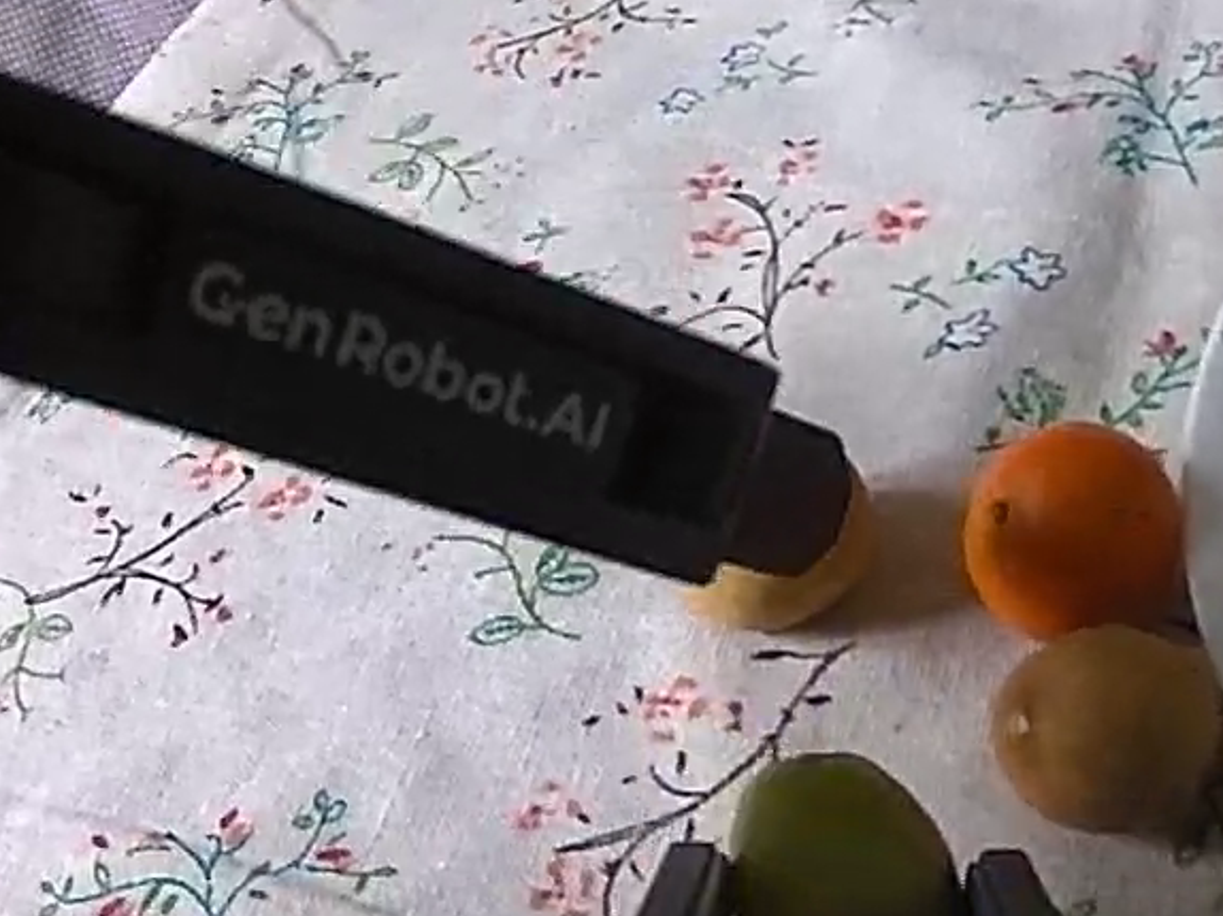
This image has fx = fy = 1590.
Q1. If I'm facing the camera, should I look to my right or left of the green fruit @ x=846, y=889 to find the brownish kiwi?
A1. Left.

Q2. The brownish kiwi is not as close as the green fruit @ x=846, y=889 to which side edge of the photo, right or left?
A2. Left.

